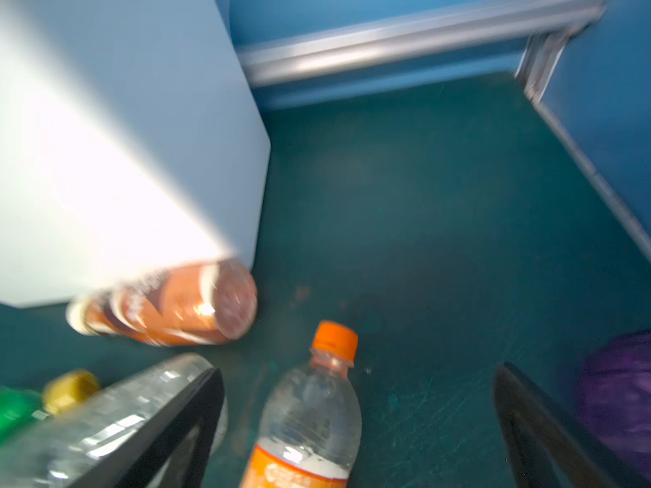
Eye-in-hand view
- So how far away from us is the spot at x=590, y=295 in this picture (meters)? Tell me briefly.
- 0.202 m from the camera.
- Is the spot at x=619, y=121 nearer to the point the photo was taken from than the spot at x=130, y=86?
- no
- How much more distant than the spot at x=195, y=404 is the spot at x=92, y=404 (meters)? Answer in a sentence.
- It's 0.106 m deeper.
